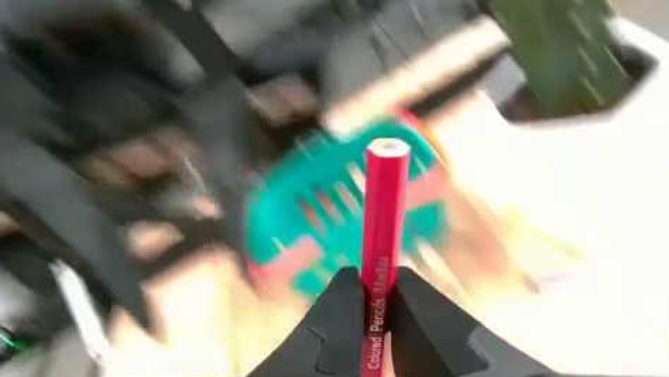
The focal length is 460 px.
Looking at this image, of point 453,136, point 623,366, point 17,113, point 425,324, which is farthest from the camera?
point 453,136

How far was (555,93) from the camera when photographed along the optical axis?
353mm

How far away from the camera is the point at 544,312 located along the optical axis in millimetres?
385

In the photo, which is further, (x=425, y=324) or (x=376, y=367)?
(x=376, y=367)

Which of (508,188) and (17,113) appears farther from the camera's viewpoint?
(508,188)

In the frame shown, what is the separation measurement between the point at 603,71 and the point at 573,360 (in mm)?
219

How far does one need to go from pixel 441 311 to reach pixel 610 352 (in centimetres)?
33.3

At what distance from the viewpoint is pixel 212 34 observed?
0.662 feet

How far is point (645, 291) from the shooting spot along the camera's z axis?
356 millimetres

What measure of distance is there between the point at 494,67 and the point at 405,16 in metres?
2.667

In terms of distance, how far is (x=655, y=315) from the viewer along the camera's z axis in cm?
33.9

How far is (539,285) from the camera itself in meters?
0.405

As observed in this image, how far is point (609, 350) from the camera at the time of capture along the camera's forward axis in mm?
337

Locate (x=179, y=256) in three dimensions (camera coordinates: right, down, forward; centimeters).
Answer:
(-24.8, 10.9, 73.3)

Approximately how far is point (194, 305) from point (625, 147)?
21.65 inches

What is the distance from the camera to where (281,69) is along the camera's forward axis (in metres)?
0.209

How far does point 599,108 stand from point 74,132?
1.128 ft

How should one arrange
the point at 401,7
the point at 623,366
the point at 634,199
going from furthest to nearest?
the point at 401,7, the point at 634,199, the point at 623,366

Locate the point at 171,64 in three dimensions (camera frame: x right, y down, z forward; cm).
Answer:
(-6.6, -5.0, 18.8)

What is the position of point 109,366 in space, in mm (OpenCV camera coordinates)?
(-316, 250, 629)

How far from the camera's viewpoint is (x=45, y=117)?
16.7cm

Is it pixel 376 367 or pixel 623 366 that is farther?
pixel 623 366

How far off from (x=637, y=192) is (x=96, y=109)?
396 mm
